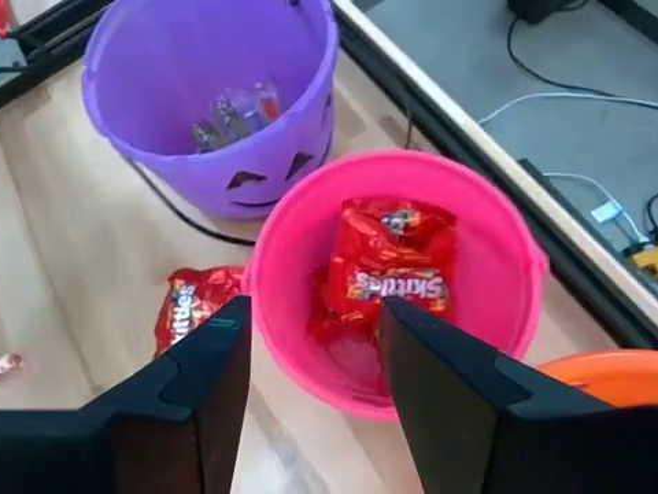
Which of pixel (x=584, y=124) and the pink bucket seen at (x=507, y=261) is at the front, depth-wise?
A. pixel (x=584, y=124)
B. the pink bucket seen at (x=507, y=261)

B. the pink bucket seen at (x=507, y=261)

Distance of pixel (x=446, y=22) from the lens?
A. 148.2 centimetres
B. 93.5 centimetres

A. 148.2 centimetres

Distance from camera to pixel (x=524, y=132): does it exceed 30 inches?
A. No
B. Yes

B. Yes

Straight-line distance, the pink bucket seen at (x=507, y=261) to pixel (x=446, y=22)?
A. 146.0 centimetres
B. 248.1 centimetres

A. 146.0 centimetres

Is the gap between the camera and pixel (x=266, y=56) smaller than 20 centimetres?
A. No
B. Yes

A. No

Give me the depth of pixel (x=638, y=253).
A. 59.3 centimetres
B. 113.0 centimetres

B. 113.0 centimetres

